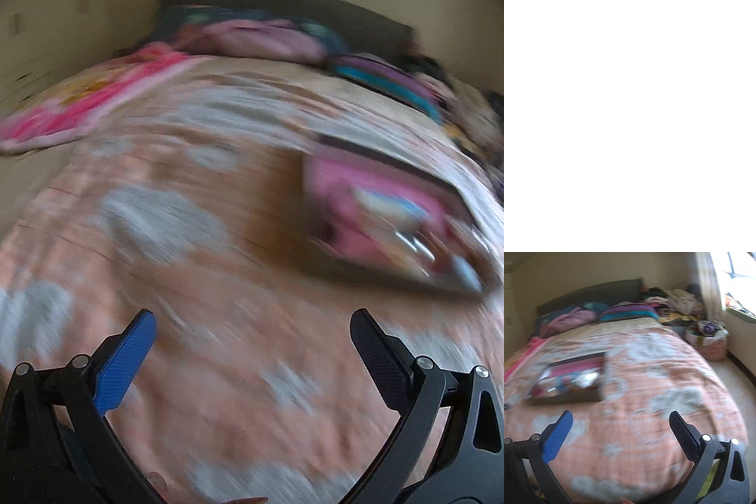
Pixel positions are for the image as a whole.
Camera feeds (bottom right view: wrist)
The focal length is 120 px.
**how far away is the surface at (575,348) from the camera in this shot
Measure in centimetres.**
65 cm

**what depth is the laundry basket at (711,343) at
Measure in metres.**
1.08 m

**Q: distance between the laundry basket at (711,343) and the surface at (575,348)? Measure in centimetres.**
135 cm

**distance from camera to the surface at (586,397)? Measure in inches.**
12 in

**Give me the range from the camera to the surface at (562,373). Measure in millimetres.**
442 mm

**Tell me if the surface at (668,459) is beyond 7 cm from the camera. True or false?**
True

